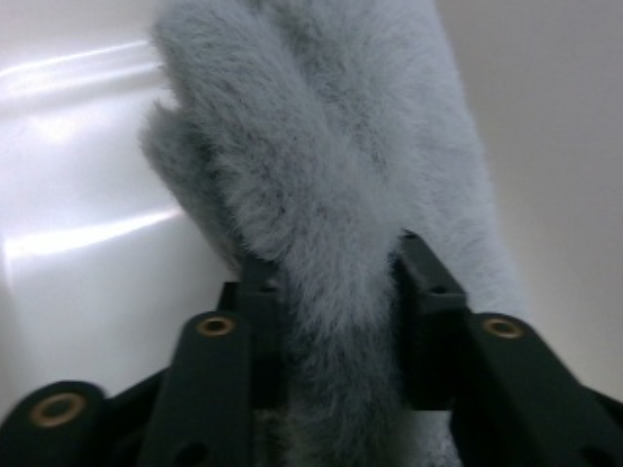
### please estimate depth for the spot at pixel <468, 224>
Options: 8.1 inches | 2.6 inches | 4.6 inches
4.6 inches

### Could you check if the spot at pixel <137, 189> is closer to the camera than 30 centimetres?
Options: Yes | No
Yes

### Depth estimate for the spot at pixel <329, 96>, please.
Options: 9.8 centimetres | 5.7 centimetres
9.8 centimetres

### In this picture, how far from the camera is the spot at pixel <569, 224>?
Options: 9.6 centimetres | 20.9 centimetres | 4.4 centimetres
20.9 centimetres

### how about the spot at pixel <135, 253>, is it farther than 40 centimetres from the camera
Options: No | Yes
No

